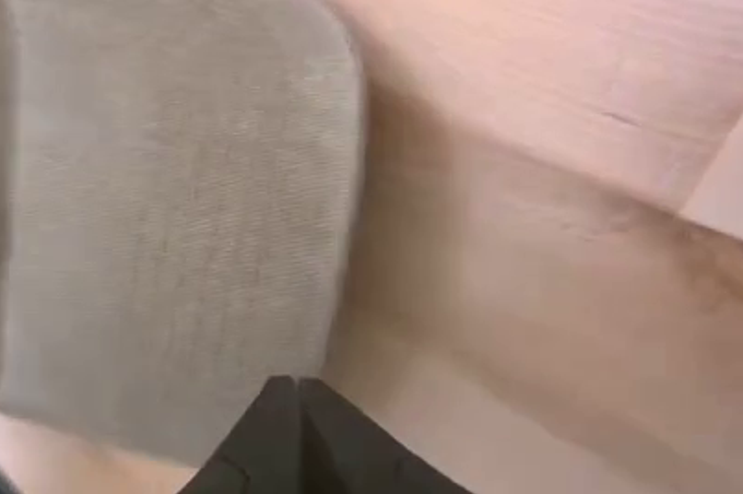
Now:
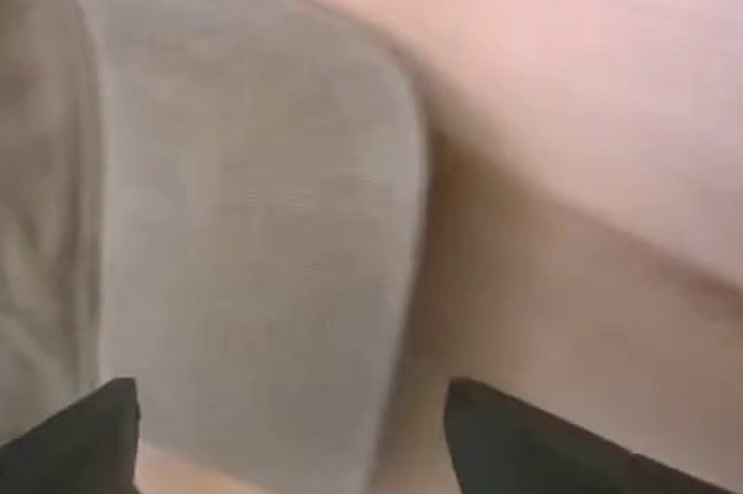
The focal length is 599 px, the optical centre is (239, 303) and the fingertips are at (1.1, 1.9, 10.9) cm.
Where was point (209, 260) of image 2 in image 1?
[138, 195]
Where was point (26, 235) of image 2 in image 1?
out of view
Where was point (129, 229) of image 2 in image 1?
[44, 160]
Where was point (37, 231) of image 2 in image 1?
out of view
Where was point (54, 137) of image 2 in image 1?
out of view
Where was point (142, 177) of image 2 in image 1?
[60, 106]
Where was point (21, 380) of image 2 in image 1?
out of view
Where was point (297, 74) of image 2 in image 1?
[228, 8]
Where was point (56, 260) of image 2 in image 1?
out of view
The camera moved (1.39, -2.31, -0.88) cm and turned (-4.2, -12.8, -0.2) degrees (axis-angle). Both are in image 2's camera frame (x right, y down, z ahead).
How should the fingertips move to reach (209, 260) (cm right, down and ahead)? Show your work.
In image 1: (138, 195)
Lens distortion: small
Corrected for the turn = (138, 195) rotated by (4.2, 12.8, 0.2) degrees = (273, 150)
Disparity in y = 150 - 260 = -110 px
Pixels from centre = 150 - 303 = -153 px
Depth = (focal length * move down - pixels from centre * move ahead) / disparity = (599 * (-2.31) - (-153) * (-0.88)) / (-110) = (-1383.69 - 134.64) / (-110) = -1518.33 / (-110) = 13.8 cm
Right of the camera = (x - centre x) * depth / focal length = (209 - 239) * 13.8 / 599 = -0.7 cm
Down from the camera = (y - centre y) * depth / focal length = (260 - 303) * 13.8 / 599 = -1.0 cm
From the fingertips = (right, down, depth) - fingertips = (-0.7, -1.0, 13.8) - (1.1, 1.9, 10.9) = (-1.8, -2.9, 2.9) cm
Between the fingers? no
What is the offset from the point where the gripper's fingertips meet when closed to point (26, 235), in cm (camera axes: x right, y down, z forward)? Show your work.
In image 1: out of view, so can't triangulate
Depth ~ 14.5 cm
Right of the camera = (x - centre x) * depth / focal length = (26 - 239) * 14.5 / 599 = -5.2 cm
Down from the camera = (y - centre y) * depth / focal length = (235 - 303) * 14.5 / 599 = -1.6 cm
From the fingertips = (right, down, depth) - fingertips = (-5.2, -1.6, 14.5) - (1.1, 1.9, 10.9) = (-6.3, -3.5, 3.6) cm
Between the fingers? no
